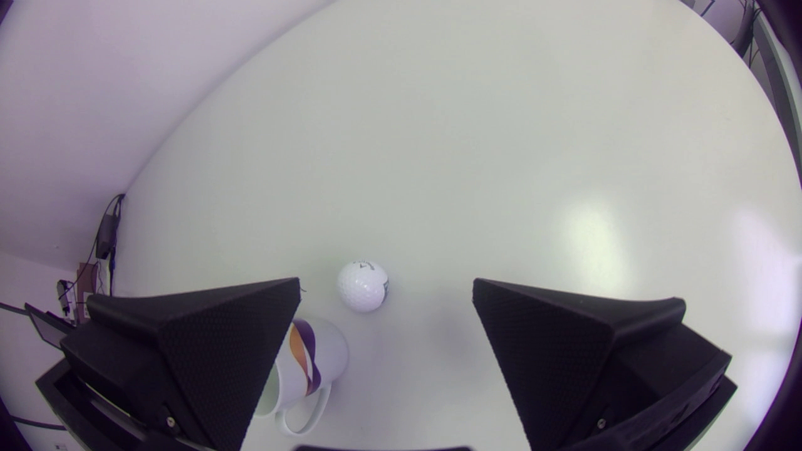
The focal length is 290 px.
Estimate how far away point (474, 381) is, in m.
0.194
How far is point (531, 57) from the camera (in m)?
0.236
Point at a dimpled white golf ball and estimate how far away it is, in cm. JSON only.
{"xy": [362, 287], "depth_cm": 21.6}
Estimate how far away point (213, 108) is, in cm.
47.2
